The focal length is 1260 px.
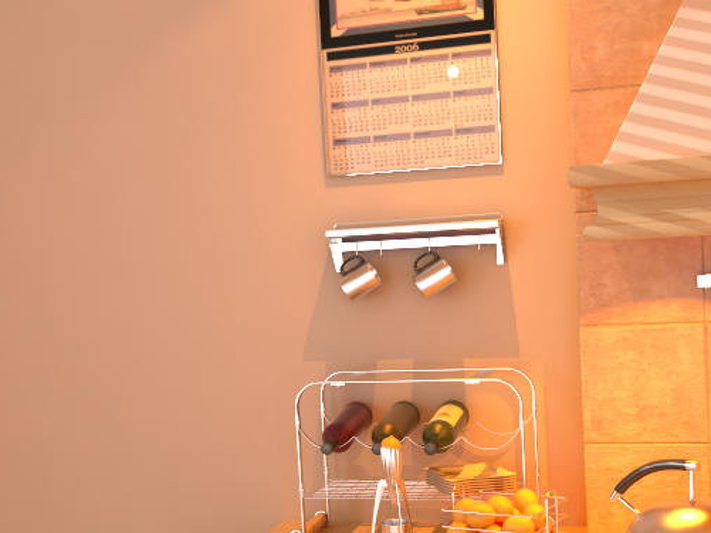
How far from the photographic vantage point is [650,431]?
2.74 m

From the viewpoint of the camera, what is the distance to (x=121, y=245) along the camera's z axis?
10.5ft

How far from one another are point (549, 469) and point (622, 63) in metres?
0.93

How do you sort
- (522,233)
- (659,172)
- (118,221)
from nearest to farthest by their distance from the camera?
(659,172), (522,233), (118,221)

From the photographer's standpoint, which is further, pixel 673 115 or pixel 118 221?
pixel 118 221

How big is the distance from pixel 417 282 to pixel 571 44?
62 cm

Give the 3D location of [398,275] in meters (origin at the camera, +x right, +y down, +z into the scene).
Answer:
(0.10, 0.02, 3.02)

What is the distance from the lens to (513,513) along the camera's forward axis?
256cm

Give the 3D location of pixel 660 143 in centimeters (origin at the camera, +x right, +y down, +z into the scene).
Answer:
(52, -21, 224)

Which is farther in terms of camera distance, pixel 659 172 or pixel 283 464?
pixel 283 464

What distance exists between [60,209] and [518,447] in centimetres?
132

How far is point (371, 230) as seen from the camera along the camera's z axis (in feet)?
9.73

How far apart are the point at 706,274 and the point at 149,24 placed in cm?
147

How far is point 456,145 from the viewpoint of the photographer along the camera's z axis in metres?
2.97

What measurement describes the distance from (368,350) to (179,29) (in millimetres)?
928

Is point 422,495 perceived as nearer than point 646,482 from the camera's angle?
No

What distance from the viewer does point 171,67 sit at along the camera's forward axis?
3.16 meters

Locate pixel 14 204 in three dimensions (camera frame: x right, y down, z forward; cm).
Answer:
(-90, -17, 329)

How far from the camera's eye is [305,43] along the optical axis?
306 cm

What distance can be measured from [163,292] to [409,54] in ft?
2.79

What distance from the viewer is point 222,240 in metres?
3.14

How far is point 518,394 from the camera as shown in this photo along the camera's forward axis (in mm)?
2695

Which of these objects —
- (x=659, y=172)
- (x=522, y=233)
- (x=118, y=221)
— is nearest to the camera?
(x=659, y=172)
